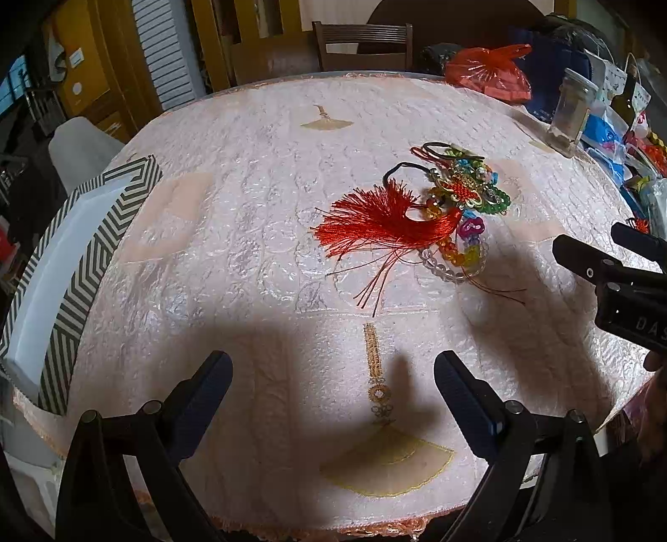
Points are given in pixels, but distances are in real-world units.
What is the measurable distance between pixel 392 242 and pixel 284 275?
0.273ft

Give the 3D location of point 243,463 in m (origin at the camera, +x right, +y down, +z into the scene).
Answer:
(-0.050, 0.107, 0.108)

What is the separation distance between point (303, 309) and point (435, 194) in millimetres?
149

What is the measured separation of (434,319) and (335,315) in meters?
0.06

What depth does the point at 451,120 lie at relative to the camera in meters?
0.34

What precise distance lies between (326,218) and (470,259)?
0.12 metres

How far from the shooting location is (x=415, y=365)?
0.14m

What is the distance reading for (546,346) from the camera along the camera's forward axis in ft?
0.44

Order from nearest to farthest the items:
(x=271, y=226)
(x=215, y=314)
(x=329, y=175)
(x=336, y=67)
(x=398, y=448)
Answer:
(x=398, y=448) < (x=215, y=314) < (x=271, y=226) < (x=329, y=175) < (x=336, y=67)

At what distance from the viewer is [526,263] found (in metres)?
0.17

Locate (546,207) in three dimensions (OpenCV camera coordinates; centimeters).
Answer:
(24.2, -7.5, 21.5)

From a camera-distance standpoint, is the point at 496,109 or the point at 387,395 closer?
the point at 387,395

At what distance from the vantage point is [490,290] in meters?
0.16

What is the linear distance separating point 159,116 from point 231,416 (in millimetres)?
777

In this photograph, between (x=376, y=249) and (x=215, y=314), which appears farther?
(x=376, y=249)

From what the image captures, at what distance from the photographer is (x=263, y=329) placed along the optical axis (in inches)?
6.15

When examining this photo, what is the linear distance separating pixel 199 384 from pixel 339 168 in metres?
0.23

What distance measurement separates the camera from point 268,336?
0.15 meters

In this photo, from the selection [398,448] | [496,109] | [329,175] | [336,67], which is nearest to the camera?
[398,448]

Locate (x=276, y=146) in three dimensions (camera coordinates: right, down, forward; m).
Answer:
(-0.071, -0.157, 0.292)

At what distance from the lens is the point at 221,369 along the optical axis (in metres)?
0.09

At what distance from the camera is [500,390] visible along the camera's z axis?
12.3 cm

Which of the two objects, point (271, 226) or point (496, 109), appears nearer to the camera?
point (271, 226)
